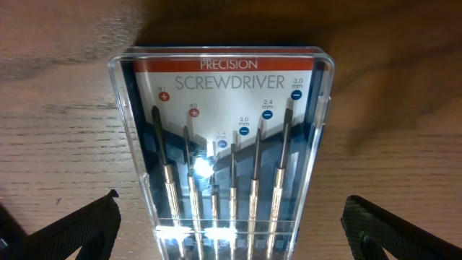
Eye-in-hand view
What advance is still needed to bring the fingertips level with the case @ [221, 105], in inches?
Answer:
The case @ [221, 105] is 0.6 inches ahead.
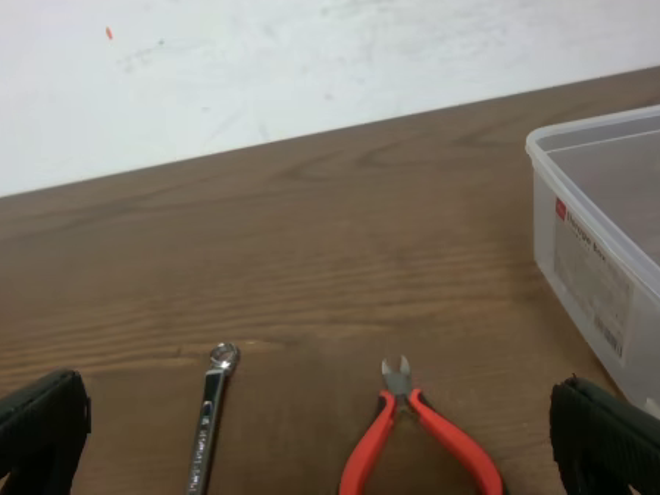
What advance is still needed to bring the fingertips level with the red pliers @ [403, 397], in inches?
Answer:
The red pliers @ [403, 397] is 5.4 inches ahead.
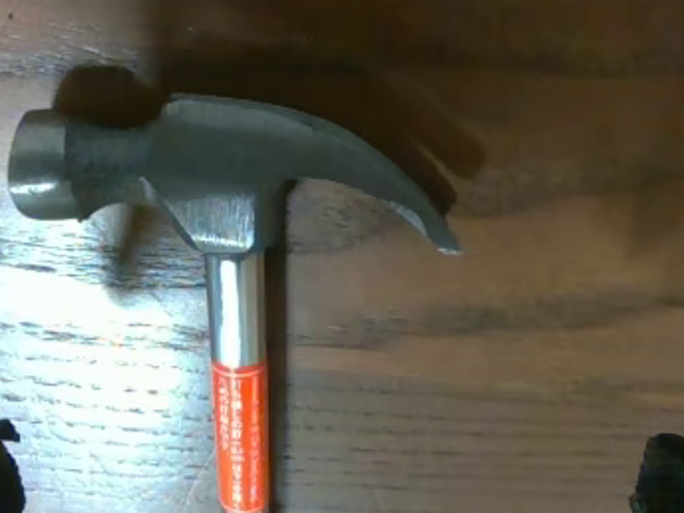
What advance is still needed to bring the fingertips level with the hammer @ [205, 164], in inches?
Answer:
The hammer @ [205, 164] is 0.7 inches ahead.
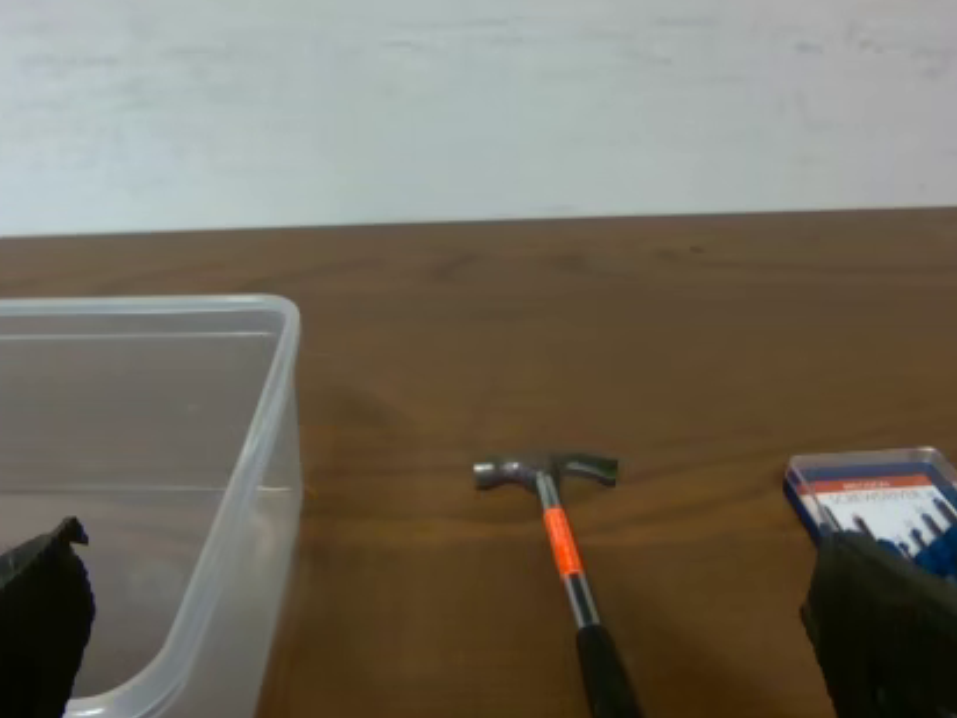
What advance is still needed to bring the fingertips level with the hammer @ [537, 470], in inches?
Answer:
The hammer @ [537, 470] is 8.7 inches ahead.
